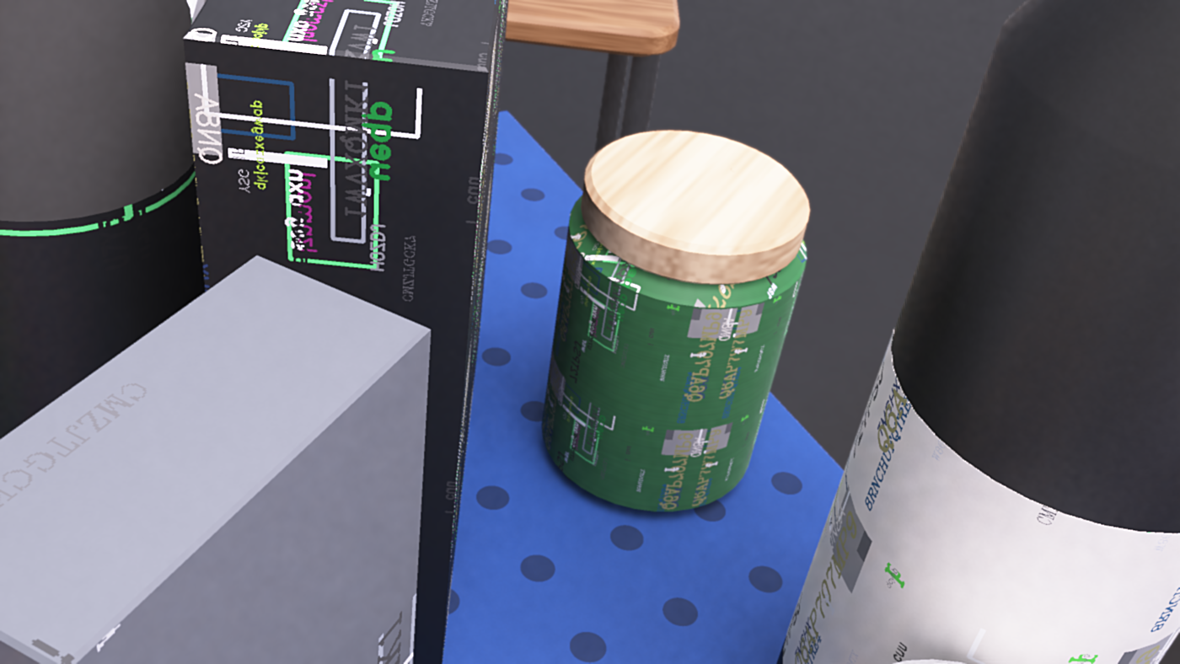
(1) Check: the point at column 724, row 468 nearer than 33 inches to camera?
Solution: yes
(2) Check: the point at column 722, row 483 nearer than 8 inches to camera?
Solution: no
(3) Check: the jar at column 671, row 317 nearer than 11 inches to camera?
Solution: no
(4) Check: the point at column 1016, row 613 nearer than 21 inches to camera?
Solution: yes
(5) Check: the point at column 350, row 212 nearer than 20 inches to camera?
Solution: yes
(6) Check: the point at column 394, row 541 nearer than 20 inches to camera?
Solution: yes
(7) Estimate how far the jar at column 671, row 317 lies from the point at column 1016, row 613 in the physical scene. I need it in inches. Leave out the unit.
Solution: 6.0
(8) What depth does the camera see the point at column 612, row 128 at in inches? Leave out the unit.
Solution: 66.9
